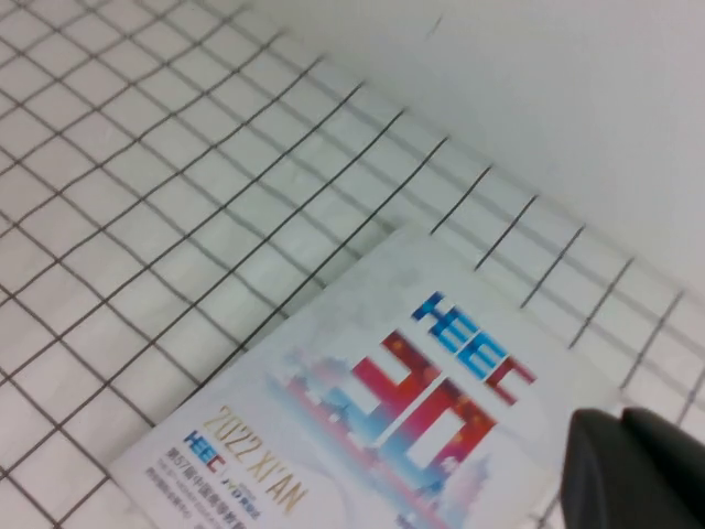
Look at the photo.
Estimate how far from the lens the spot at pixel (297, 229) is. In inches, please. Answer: 21.6 in
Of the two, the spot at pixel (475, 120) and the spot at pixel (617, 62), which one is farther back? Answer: the spot at pixel (475, 120)
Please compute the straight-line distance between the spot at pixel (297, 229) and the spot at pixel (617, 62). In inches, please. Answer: 10.6 in
